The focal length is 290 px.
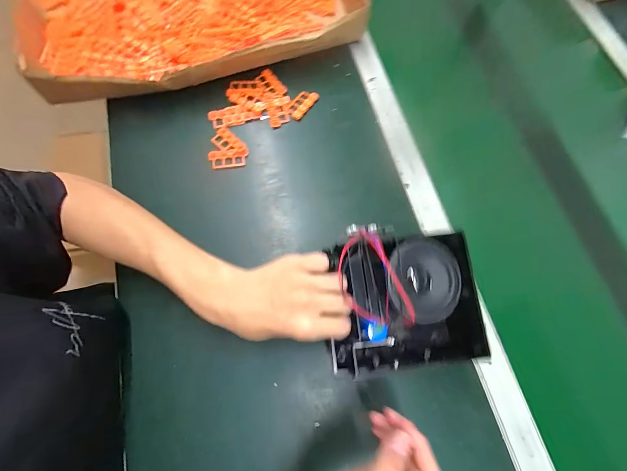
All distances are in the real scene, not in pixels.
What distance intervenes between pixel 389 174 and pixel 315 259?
0.673 feet

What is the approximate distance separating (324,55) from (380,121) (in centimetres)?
15.1

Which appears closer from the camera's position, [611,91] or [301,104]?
[301,104]

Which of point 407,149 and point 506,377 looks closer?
point 506,377

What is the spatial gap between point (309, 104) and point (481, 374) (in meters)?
0.43

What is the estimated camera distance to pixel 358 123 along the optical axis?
0.45 metres

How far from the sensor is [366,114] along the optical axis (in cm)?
45.0

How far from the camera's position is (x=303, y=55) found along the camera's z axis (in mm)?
481

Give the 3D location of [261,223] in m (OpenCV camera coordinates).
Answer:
(-0.069, -0.017, 0.395)

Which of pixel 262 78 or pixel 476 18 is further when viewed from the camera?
pixel 476 18

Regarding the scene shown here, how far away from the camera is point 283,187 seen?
41.2 centimetres

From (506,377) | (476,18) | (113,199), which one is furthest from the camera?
(476,18)

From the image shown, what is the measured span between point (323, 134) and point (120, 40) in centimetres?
35.1

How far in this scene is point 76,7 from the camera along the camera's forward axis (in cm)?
46.0

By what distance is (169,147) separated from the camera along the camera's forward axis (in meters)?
0.41

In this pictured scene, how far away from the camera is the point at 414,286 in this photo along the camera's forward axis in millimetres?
289

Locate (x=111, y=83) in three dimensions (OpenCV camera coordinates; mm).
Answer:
(-263, -198, 385)

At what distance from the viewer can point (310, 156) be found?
0.42 m

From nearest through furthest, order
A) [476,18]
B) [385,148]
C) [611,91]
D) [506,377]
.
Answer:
[506,377]
[385,148]
[611,91]
[476,18]

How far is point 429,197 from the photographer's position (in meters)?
0.42

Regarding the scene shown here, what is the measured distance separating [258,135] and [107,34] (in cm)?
28.6

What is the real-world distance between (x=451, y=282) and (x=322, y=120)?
302 mm

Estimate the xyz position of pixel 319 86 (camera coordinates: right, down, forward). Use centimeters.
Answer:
(1.0, -23.8, 46.9)
